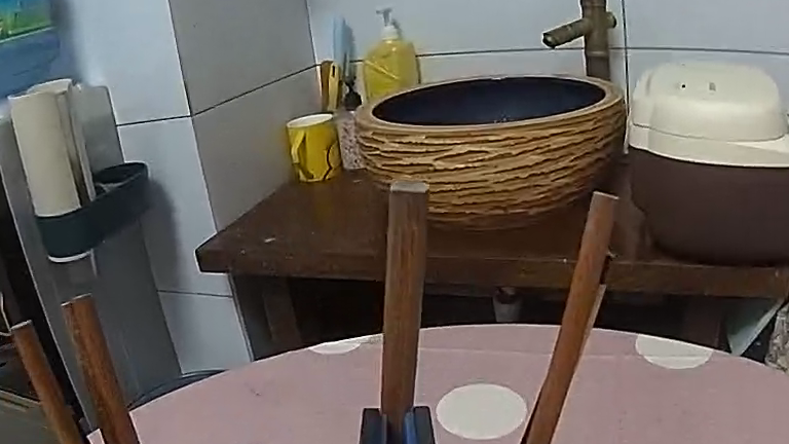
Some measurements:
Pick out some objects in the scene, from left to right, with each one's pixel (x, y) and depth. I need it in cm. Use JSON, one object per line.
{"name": "yellow mug", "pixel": [313, 142], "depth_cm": 108.7}
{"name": "yellow soap bottle", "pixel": [391, 65], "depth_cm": 109.3}
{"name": "woven vessel sink", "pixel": [506, 151], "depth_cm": 72.1}

